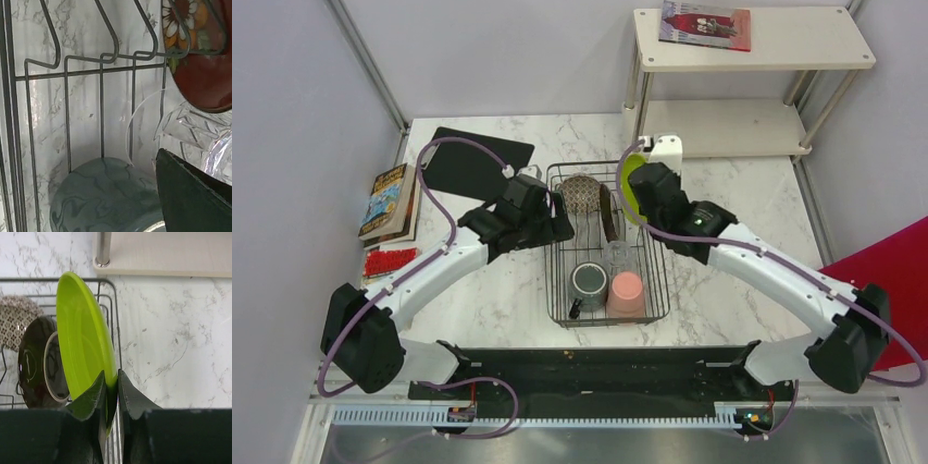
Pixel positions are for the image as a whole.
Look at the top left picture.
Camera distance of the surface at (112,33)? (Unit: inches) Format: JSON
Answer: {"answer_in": 11.2}
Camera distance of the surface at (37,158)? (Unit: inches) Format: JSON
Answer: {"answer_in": 11.0}
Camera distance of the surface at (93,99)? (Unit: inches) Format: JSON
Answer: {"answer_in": 11.5}
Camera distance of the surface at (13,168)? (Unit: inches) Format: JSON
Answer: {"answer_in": 10.6}
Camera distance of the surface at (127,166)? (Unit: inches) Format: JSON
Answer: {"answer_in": 10.8}
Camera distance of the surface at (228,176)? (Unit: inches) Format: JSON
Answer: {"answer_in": 9.0}
